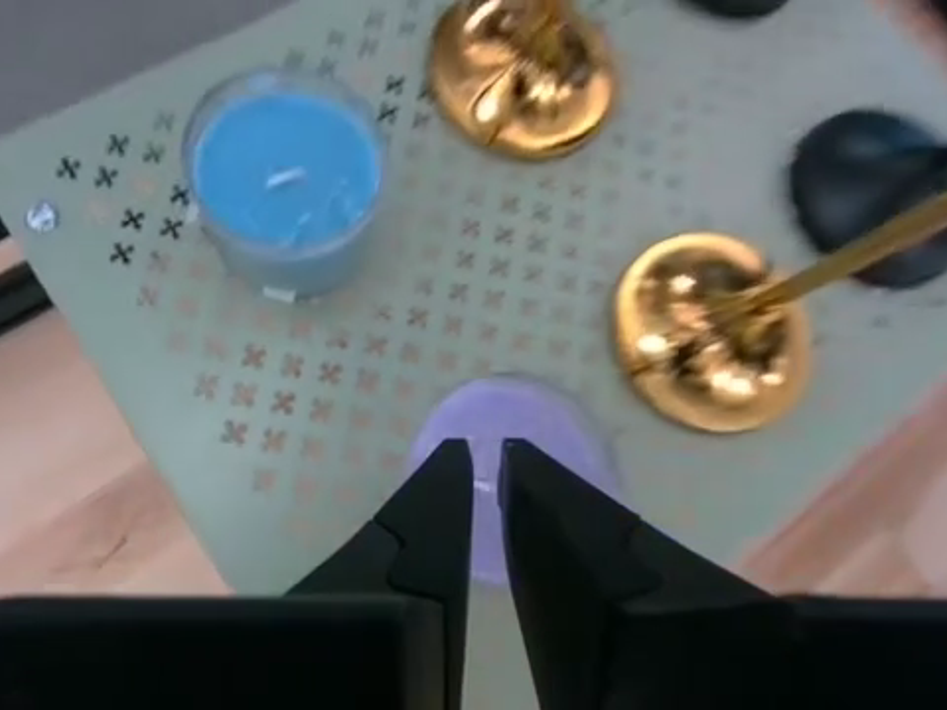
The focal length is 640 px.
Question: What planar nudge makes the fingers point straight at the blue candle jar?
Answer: 1.9 in to the left; 2.1 in up

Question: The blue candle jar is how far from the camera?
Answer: ~6.6 in

